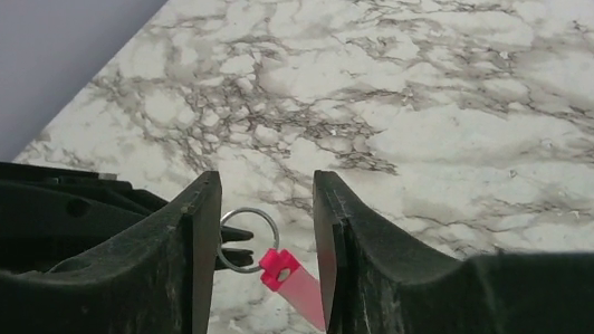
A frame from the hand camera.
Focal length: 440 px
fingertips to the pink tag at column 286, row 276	8.1cm
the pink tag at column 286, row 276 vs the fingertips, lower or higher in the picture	lower
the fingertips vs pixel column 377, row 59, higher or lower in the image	lower
